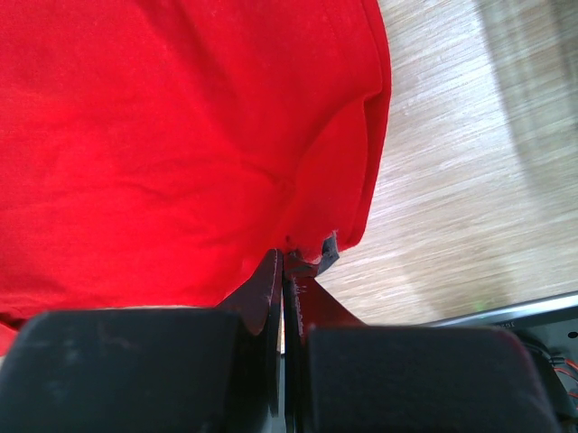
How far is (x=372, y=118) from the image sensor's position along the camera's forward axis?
211 mm

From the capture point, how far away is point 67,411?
29mm

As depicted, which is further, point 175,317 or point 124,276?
point 124,276

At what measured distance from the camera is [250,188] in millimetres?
251

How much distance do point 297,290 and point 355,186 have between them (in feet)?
0.449

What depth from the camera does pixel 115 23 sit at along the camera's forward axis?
211mm

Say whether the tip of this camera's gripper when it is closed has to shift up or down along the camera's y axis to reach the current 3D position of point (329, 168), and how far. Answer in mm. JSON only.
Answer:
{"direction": "up", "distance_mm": 48}

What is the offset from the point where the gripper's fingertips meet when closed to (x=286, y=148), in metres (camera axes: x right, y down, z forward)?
(0.000, -0.062, 0.081)

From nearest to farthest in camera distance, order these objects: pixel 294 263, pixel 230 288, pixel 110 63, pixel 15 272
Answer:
pixel 294 263 < pixel 110 63 < pixel 230 288 < pixel 15 272

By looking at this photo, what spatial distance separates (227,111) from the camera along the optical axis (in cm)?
22.6

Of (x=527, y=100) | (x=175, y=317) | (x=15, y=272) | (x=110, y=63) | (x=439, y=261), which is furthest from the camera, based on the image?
(x=15, y=272)

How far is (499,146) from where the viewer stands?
209 millimetres

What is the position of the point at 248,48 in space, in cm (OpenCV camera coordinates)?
(-2.4, -9.8, 20.5)

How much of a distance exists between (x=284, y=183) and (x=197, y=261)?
10.4cm

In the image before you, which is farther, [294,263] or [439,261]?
[439,261]

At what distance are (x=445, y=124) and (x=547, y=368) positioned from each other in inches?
6.99

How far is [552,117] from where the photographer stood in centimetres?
19.7

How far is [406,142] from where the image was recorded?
0.716 ft

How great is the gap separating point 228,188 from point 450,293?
0.180 metres

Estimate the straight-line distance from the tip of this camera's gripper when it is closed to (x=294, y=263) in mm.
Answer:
24

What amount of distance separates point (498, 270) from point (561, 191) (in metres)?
0.065

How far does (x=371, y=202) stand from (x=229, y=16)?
0.469ft

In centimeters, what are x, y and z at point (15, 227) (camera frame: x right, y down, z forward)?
(-23.9, 1.0, 30.5)

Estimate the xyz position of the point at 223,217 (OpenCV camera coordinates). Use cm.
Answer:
(-5.0, 0.1, 26.6)

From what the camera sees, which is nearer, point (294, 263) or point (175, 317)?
point (175, 317)

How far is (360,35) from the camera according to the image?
193 millimetres

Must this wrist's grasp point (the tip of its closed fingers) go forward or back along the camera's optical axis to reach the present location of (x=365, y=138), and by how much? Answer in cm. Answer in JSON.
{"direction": "forward", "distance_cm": 6.4}
